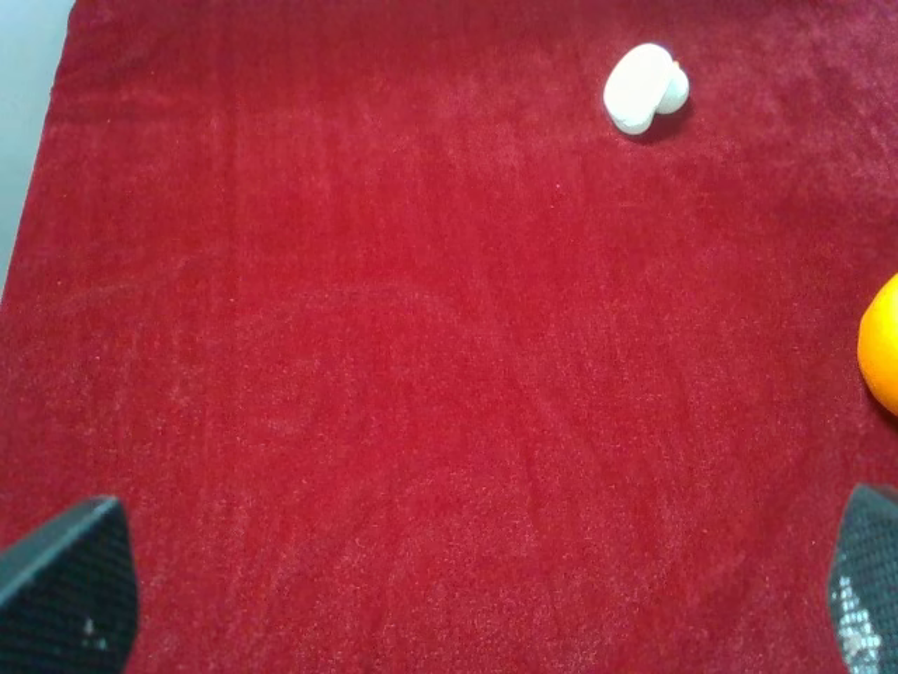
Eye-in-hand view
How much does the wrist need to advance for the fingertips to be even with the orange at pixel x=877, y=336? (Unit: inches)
9.9 inches
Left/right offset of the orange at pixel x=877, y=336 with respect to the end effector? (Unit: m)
0.186 meters to the right
